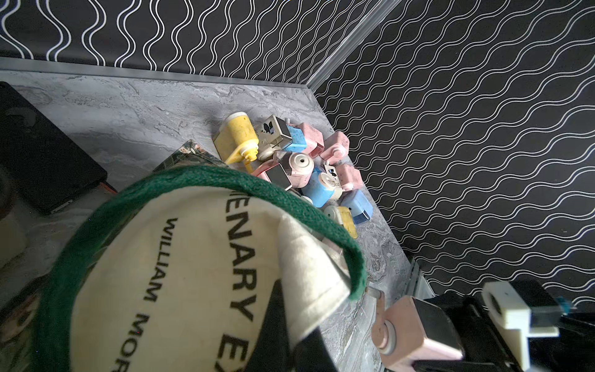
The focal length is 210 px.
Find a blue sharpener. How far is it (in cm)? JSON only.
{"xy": [356, 202], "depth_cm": 58.7}
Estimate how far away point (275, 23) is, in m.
0.50
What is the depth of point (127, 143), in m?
0.32
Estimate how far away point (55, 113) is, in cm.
27.2
